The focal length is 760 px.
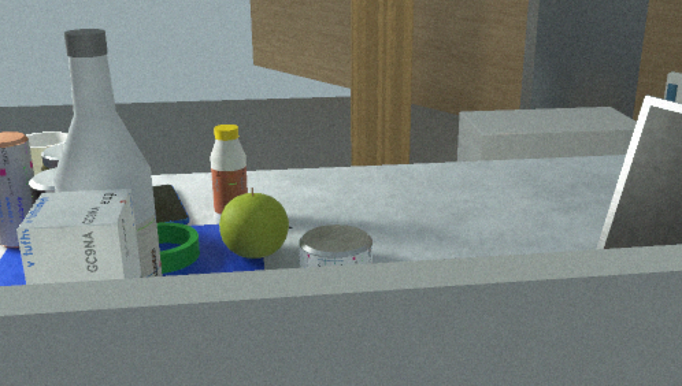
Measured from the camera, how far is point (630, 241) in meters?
0.786

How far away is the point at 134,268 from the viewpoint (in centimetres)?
58.4

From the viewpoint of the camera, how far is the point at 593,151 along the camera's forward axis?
235.0 centimetres

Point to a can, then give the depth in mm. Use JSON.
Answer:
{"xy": [334, 247], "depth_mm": 854}

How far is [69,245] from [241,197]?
0.375 metres

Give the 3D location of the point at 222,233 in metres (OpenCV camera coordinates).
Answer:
(-0.137, 0.047, 0.887)

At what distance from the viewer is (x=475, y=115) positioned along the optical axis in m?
2.484

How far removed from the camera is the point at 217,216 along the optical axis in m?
1.004

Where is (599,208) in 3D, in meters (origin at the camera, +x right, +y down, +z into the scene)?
(0.358, 0.022, 1.047)

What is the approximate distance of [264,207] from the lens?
87.7 centimetres

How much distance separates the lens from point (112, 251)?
529 mm

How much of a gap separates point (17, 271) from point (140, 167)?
0.348 m

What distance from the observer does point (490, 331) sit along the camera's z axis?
0.841ft

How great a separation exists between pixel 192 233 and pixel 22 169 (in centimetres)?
21.1

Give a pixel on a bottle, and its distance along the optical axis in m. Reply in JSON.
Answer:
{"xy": [228, 167], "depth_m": 0.971}
